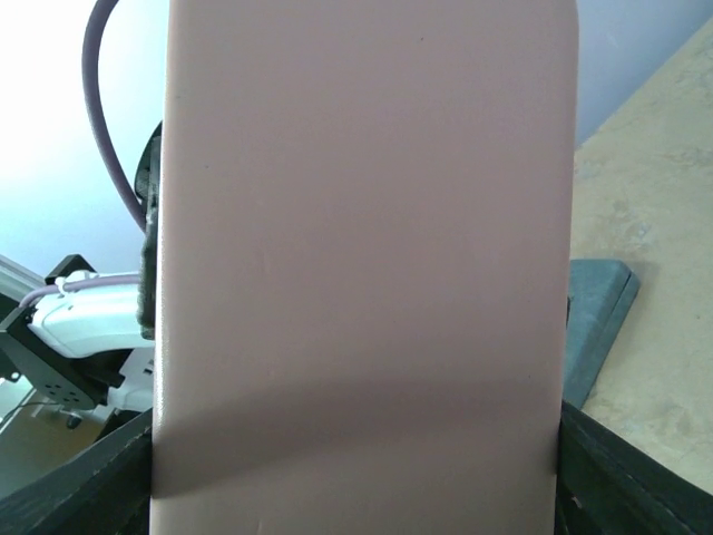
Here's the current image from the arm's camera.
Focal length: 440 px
1. Give me the direct distance from pixel (462, 381) to pixel (106, 246). In meters, please. Just the number.
0.79
2. Pixel (464, 350) and pixel (98, 214): which of them is farther from the lens?
pixel (98, 214)
3. is pixel (436, 501) closer than 0.14 metres to the camera
(yes/no)
Yes
4. Which is farther away in this picture, pixel (106, 246) or pixel (462, 381)?
pixel (106, 246)
5. Who's closer to the camera, pixel (453, 155) or pixel (77, 400)?
pixel (453, 155)
